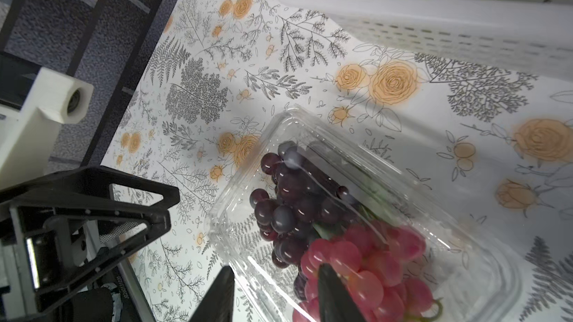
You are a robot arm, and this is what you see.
Q1. In a horizontally flipped, selfie-style version of this photo, is the container at (465,267) on the right or left?
A) right B) left
A1. B) left

Q2. Is it true that the part of the container at (465,267) is anywhere but the right half of the image?
A) no B) yes
A2. A) no

